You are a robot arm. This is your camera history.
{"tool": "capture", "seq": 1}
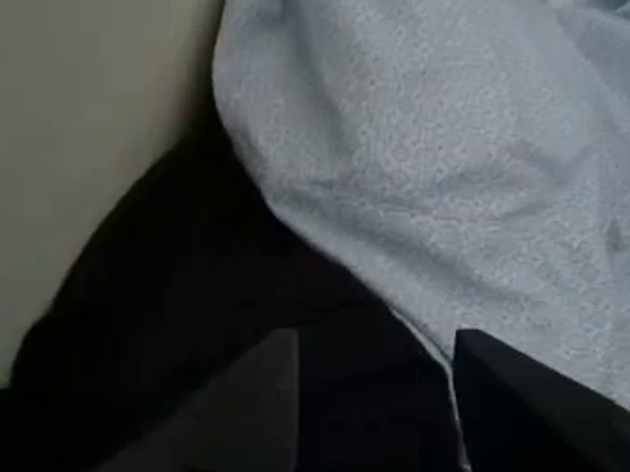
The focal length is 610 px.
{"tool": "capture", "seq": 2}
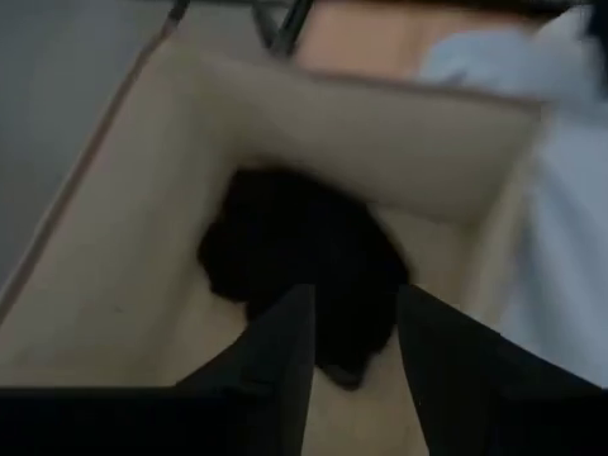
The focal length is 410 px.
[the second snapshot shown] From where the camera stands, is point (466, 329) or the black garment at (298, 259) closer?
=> point (466, 329)
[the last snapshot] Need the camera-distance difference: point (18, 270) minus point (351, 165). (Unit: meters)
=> -0.073 m
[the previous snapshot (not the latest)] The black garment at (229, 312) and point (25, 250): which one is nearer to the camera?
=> point (25, 250)
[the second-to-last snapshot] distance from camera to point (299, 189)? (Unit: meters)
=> 0.262 m
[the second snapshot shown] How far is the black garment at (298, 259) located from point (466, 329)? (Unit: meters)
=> 0.313 m
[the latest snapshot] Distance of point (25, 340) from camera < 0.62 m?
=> yes
